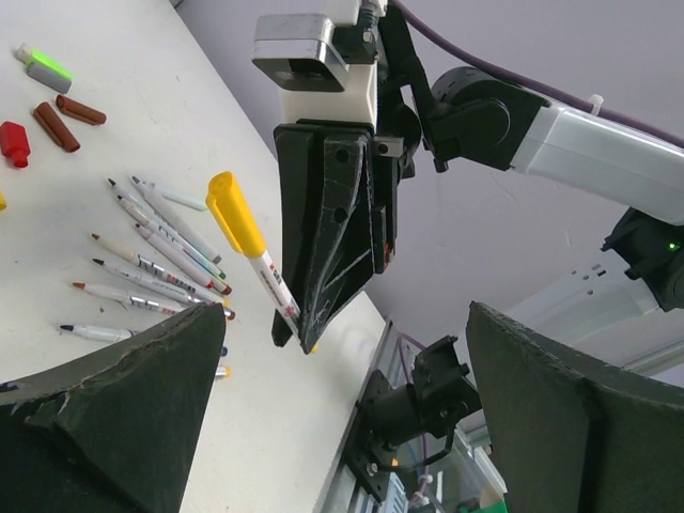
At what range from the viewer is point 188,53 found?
68.0cm

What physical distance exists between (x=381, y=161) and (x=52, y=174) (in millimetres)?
252

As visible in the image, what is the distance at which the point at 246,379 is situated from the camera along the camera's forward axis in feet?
1.22

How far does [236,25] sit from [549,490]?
0.85 meters

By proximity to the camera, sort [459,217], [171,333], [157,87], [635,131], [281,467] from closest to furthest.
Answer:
[171,333], [635,131], [281,467], [157,87], [459,217]

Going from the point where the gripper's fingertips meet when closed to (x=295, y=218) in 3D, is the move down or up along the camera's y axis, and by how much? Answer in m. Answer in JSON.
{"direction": "up", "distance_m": 0.043}

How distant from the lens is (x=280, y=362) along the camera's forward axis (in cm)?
43.1

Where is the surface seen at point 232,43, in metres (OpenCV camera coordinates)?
(-0.202, -0.400, 0.764)

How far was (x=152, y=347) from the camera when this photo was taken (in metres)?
0.10

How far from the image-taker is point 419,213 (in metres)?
0.76

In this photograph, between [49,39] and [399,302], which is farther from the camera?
[399,302]

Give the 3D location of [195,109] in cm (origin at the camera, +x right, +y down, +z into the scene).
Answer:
(-20.7, -21.2, 58.5)

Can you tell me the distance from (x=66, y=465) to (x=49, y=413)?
0.01 meters

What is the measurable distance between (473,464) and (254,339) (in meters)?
0.54

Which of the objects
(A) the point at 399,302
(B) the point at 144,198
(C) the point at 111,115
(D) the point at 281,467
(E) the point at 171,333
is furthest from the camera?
(A) the point at 399,302

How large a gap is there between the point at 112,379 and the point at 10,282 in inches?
8.90

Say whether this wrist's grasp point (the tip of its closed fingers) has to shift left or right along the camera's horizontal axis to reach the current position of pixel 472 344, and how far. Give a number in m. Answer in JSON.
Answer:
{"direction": "right", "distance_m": 0.044}

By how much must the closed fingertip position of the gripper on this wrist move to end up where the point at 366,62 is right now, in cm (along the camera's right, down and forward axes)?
(1.2, -12.2, 6.9)

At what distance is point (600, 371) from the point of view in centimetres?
8.4

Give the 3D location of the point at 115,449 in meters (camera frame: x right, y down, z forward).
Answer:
(-0.045, 0.037, 0.082)

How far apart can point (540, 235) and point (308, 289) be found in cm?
60.4

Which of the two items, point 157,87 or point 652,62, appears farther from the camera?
point 652,62

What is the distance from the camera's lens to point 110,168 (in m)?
0.37

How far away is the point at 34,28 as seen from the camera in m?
0.39

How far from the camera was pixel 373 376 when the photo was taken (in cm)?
59.4

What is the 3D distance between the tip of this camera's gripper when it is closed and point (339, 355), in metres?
0.42
